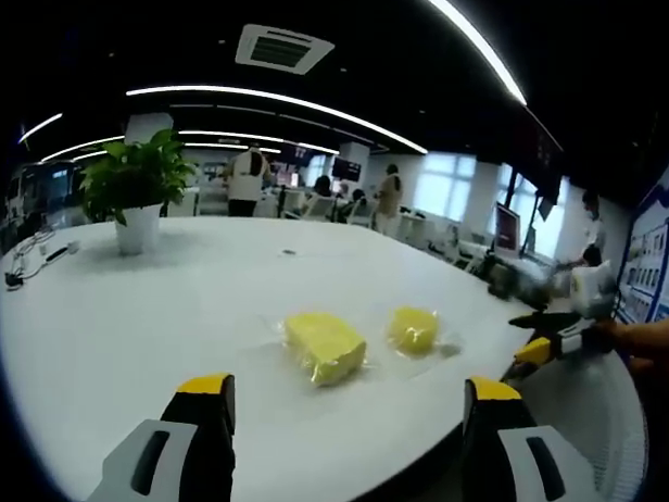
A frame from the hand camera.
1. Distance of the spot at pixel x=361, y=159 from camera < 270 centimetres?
No.
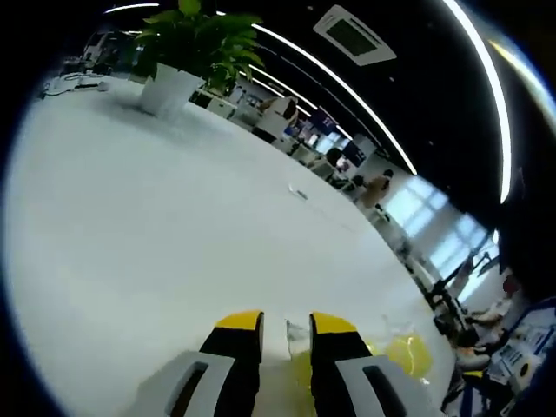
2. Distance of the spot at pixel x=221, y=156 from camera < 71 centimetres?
Yes.
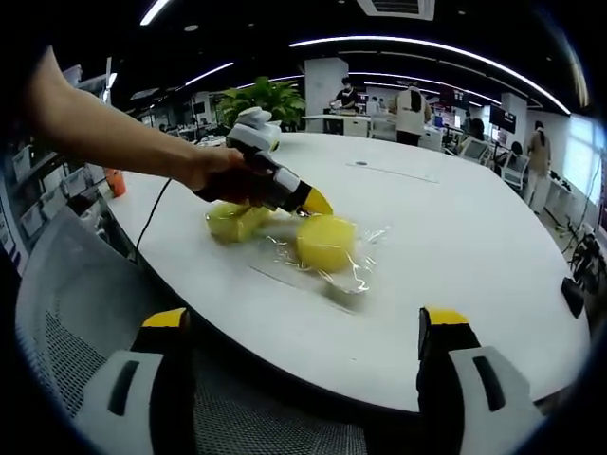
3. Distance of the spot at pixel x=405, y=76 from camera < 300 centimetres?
No.
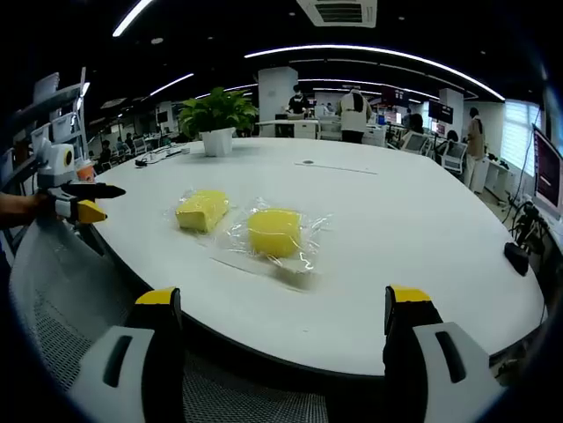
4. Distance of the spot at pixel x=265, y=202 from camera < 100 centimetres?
Yes.
